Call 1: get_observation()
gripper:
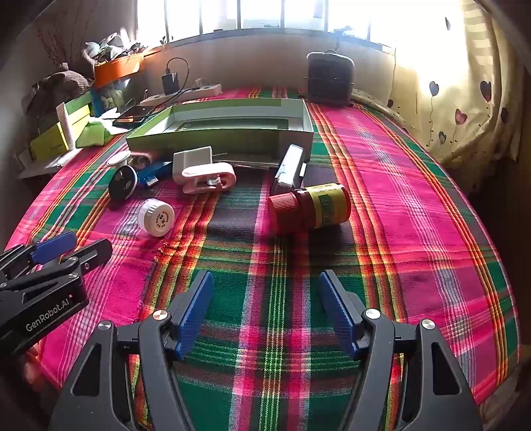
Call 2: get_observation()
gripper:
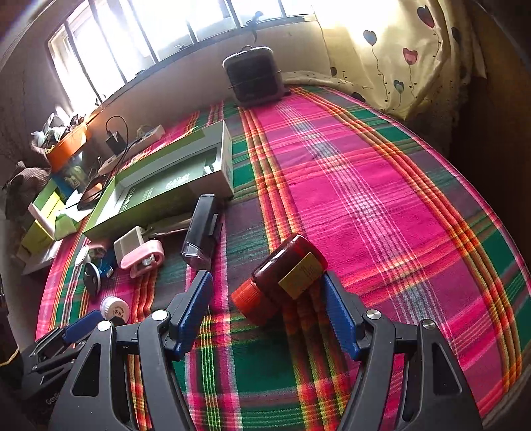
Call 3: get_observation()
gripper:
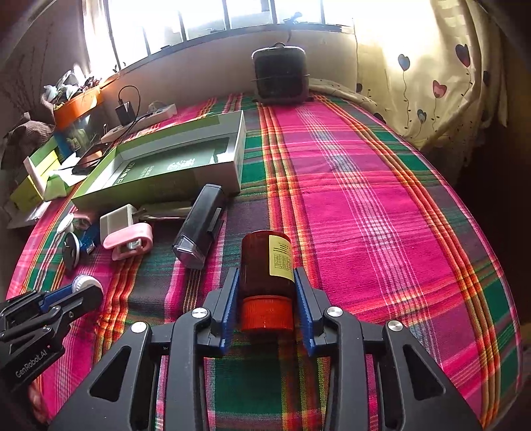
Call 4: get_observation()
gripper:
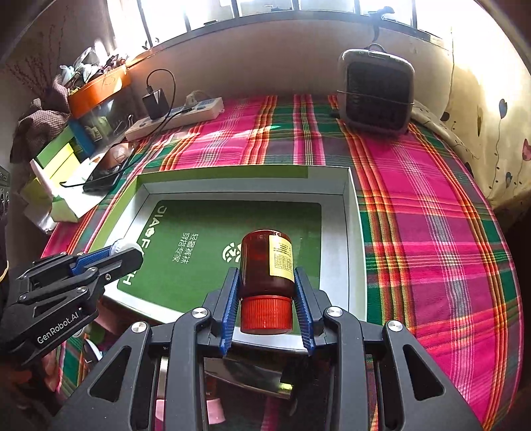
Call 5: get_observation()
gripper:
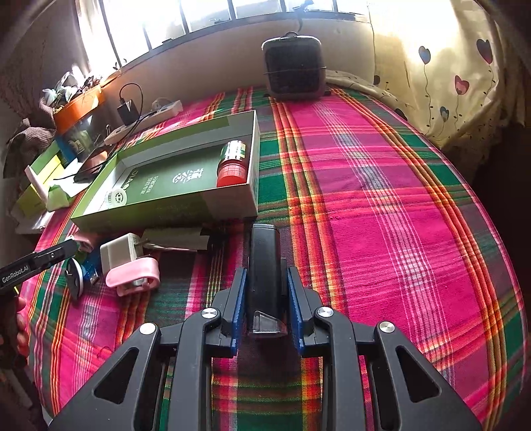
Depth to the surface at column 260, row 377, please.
9.2 centimetres
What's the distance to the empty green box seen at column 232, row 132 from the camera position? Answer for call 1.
20.7 centimetres
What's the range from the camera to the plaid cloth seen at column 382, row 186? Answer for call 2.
16.5 centimetres
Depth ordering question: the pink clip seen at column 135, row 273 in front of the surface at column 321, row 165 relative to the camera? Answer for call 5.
yes
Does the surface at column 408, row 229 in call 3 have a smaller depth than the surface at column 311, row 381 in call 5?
no
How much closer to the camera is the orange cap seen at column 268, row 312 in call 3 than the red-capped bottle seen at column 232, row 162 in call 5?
8.3 centimetres
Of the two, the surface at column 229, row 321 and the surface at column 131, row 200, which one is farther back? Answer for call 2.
the surface at column 131, row 200
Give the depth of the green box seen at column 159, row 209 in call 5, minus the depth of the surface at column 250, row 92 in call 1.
-33.6 centimetres
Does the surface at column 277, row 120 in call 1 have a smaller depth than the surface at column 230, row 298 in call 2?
no
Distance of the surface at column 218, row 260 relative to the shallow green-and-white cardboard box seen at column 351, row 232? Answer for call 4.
11.2 centimetres
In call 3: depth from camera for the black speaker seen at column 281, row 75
33.5 centimetres
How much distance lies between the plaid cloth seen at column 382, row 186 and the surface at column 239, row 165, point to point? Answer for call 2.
16.8 centimetres
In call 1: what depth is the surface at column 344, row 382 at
7.9 centimetres
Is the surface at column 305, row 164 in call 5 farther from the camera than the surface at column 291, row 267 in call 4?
yes
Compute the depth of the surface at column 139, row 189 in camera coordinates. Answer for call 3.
18.4 centimetres
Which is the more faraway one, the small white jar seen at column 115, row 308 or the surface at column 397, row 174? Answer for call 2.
the surface at column 397, row 174
